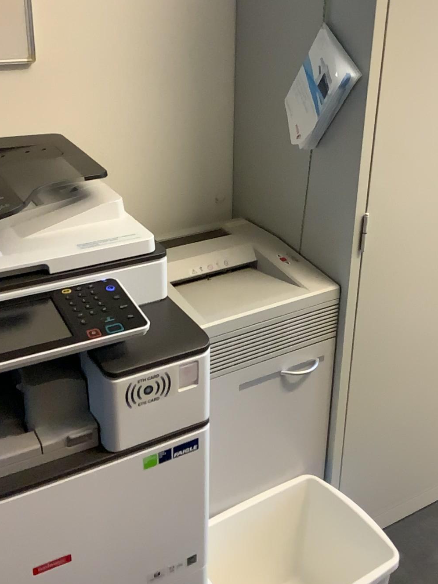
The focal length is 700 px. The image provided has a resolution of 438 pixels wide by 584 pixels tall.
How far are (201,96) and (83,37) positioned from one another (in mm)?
350

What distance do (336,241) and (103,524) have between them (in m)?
0.75

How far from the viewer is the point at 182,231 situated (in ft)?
6.04

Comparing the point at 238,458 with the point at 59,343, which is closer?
the point at 59,343

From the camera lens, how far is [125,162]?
1.72m

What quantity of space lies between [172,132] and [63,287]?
73 centimetres

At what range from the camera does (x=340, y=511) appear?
1.69 meters

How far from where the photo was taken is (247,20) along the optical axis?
166cm

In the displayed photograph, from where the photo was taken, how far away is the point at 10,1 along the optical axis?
1414 mm

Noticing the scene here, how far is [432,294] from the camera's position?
5.72ft

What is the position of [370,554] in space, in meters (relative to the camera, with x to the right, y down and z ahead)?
(0.35, 0.60, 1.64)

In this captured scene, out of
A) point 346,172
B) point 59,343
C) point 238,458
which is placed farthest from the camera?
point 238,458

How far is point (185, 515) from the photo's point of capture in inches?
50.9

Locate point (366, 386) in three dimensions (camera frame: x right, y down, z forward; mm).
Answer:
(369, 236, 1755)

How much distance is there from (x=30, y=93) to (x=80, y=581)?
99cm

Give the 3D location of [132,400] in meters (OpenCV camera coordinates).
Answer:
(-0.14, 0.17, 1.13)

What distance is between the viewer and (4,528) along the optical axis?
110 cm

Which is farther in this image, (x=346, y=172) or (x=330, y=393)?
(x=330, y=393)

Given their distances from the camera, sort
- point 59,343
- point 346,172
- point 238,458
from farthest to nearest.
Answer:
point 238,458
point 346,172
point 59,343

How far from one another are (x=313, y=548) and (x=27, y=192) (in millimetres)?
1146

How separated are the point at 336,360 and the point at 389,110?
598 mm

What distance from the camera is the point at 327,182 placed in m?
1.53
